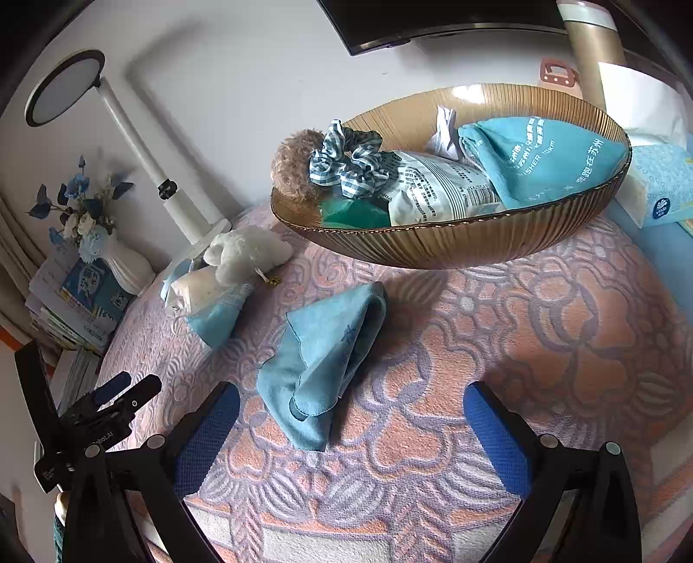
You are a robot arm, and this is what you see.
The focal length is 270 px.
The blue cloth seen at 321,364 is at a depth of 4.7 inches.
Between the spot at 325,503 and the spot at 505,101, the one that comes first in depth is the spot at 325,503.
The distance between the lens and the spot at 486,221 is 2.8 inches.
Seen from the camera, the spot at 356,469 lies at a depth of 4.3 inches.
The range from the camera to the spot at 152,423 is 7.6 inches.
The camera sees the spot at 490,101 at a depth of 7.3 inches.
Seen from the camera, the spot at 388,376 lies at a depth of 5.2 inches.
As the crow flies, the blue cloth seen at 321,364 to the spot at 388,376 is 1.4 inches.
